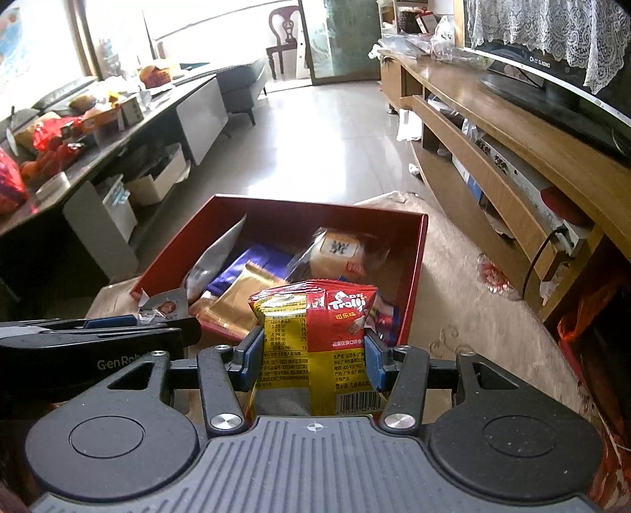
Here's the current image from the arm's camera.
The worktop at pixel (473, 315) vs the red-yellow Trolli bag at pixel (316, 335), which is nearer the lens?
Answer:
red-yellow Trolli bag
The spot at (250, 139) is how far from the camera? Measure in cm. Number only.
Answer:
145.2
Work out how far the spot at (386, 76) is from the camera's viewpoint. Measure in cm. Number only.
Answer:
125.9
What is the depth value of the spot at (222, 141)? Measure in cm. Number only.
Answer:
150.4
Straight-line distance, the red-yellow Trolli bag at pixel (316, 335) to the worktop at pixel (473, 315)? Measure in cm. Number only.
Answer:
22.6
